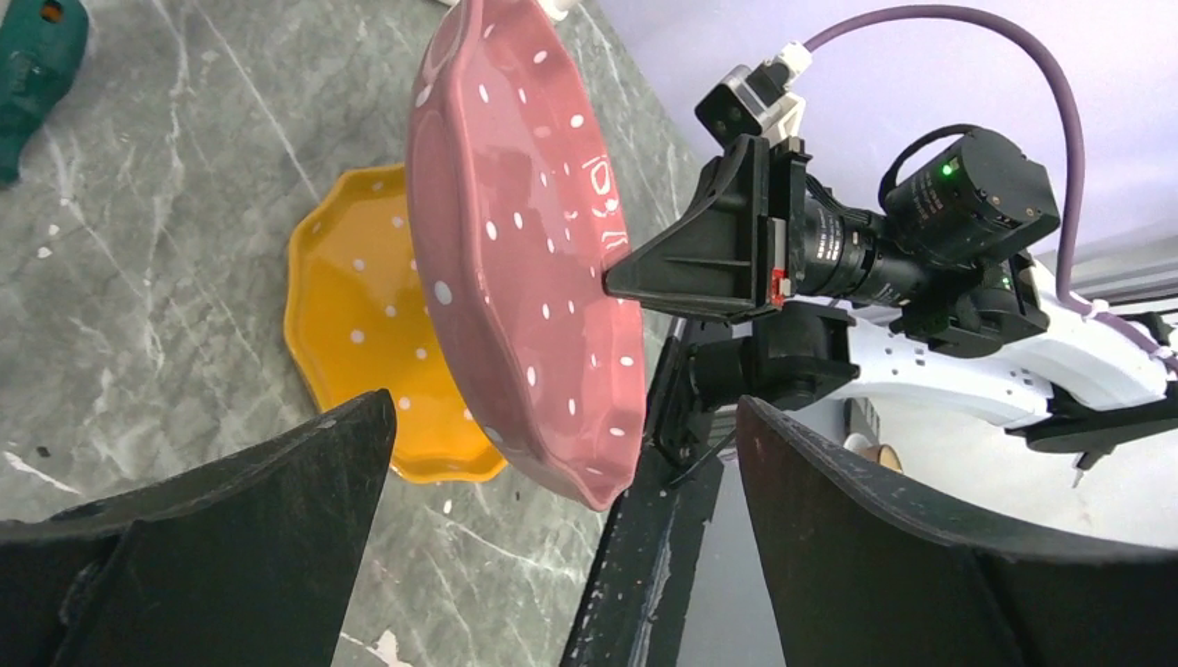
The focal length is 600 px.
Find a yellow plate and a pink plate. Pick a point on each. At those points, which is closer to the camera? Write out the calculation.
Yellow plate: at (361, 341), depth ≈ 33.0 cm
Pink plate: at (513, 191), depth ≈ 21.7 cm
Depths: 21.7 < 33.0
Closer to the camera: pink plate
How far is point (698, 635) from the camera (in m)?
0.517
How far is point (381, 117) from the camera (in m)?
0.382
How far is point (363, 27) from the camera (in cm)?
38.5
